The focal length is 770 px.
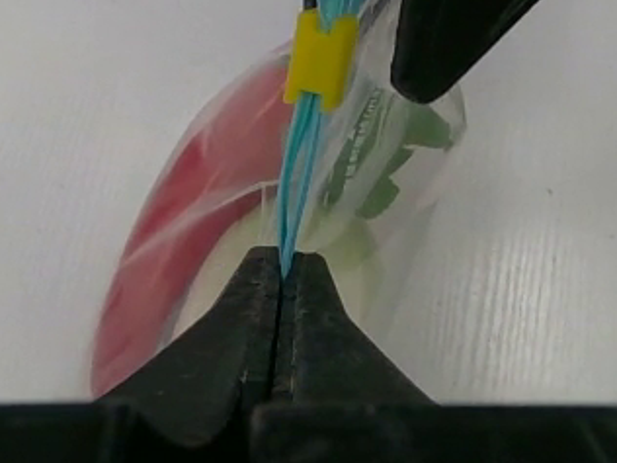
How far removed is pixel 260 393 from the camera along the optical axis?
0.272 feet

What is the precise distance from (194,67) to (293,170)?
225 millimetres

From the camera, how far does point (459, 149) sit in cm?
33.5

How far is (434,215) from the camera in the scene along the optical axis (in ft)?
1.064

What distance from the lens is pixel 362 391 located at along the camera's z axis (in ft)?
0.267

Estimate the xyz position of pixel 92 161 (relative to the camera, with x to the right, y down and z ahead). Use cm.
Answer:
(-9.1, -3.0, 32.3)

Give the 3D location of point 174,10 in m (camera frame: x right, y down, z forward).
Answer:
(-0.062, -0.102, 0.348)

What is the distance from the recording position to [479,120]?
0.339 meters

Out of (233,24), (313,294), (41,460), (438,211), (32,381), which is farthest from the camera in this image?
(233,24)

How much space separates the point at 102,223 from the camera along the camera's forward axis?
315 mm

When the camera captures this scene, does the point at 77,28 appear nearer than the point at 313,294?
No

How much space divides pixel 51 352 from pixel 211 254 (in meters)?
0.108

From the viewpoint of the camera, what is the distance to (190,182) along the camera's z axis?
0.233 m

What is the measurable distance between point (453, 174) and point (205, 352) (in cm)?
25.1

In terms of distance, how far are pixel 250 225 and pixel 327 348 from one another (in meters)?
0.128

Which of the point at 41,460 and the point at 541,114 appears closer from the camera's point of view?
the point at 41,460

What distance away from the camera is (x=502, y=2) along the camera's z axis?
12.6 cm

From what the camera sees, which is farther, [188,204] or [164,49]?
[164,49]

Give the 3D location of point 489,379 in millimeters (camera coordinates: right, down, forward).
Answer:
(71, 58, 304)

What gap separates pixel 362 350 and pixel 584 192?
26.4 cm

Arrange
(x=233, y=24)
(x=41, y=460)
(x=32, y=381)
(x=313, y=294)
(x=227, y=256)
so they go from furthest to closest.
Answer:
(x=233, y=24)
(x=32, y=381)
(x=227, y=256)
(x=313, y=294)
(x=41, y=460)

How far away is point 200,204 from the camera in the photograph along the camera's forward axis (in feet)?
0.748

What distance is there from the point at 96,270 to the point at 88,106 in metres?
0.074
